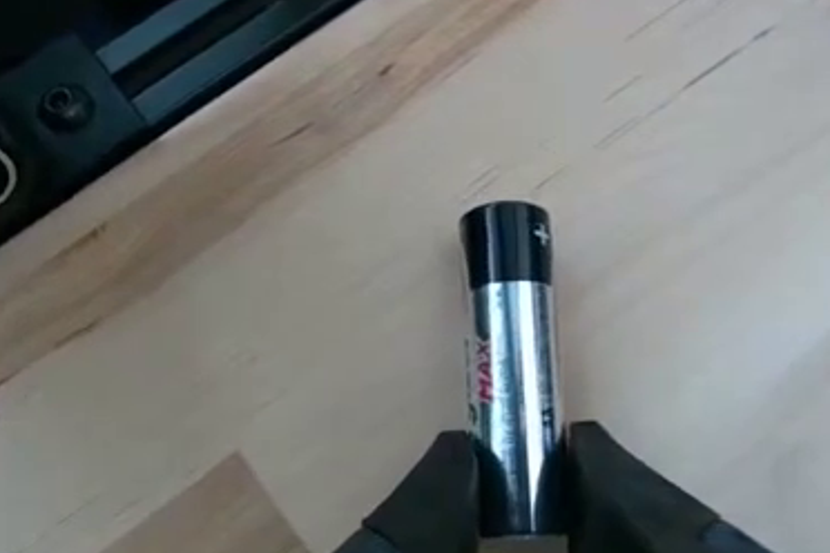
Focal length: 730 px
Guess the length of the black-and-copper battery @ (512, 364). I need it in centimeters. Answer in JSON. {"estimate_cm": 4.4}
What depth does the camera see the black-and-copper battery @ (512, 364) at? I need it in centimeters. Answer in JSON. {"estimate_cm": 9.3}
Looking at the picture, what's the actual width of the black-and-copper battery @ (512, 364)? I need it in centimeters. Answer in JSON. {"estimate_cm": 1.2}
